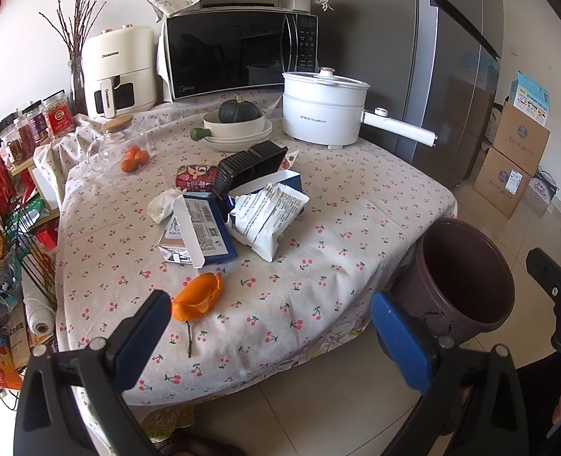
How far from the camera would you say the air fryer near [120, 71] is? 44.8 centimeters
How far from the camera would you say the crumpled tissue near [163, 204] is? 32.9 centimeters
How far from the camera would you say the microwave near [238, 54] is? 51.9 centimeters
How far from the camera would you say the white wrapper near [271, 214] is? 28.3 centimeters
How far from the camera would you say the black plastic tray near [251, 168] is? 29.6 centimeters
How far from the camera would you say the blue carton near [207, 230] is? 27.9 centimeters
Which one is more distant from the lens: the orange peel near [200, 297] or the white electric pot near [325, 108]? The white electric pot
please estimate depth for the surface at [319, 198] 40.5 centimeters
